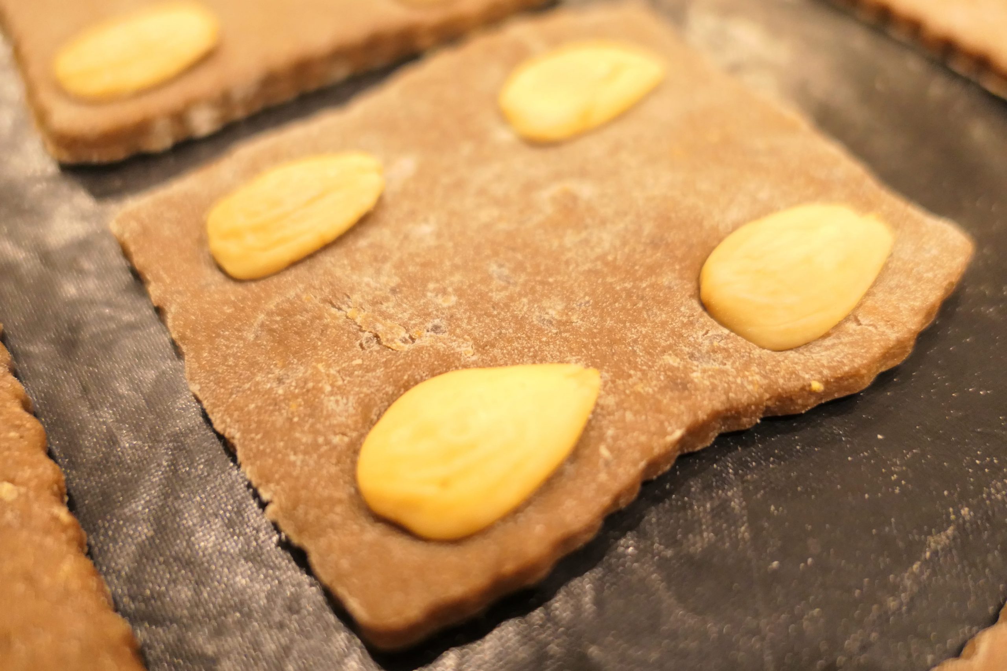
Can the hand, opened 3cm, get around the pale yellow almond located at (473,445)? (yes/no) Yes
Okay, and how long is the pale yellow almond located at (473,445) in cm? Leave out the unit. 2.1
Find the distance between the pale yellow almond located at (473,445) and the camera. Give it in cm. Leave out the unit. 7.4
